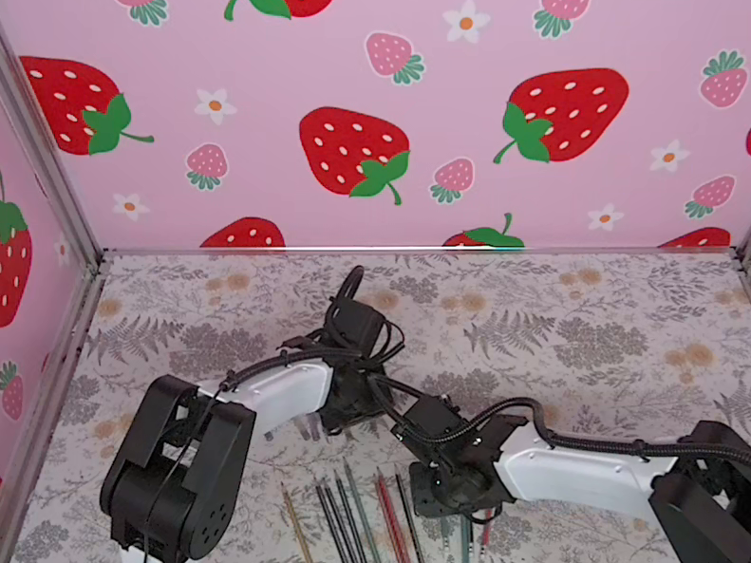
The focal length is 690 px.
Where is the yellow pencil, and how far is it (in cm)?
(291, 505), 94.1 cm
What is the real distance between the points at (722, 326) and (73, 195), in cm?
109.8
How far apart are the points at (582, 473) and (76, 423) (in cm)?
75.9
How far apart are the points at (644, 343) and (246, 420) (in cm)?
77.6
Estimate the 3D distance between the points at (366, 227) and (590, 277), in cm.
40.4
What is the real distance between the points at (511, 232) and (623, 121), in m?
0.266
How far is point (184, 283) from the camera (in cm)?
119.7
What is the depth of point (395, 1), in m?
0.938
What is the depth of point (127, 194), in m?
1.185
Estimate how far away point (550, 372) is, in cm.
108.4
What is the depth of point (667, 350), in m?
1.111
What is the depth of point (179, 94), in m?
1.042
